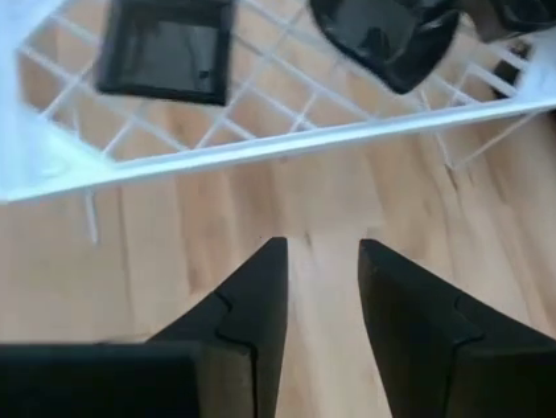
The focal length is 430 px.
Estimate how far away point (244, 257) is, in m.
0.350
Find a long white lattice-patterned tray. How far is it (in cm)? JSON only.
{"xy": [73, 139], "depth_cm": 20.5}
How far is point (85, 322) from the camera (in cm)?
31.1
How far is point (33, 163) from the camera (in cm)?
19.4
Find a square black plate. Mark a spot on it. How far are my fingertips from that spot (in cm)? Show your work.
Where the fingertips would meet: at (328, 255), depth ≈ 10.9 cm
Square black plate: at (164, 61), depth ≈ 20.4 cm
Ahead = object depth - fingertip depth = 20.4 - 10.9 = 9.5 cm
Right of the fingertips ≈ -6.9 cm
Down from the fingertips ≈ -7.6 cm
Total distance = √(ahead² + right² + down²) = √(9.5² + (-6.9)² + (-7.6)²) = 14.0 cm
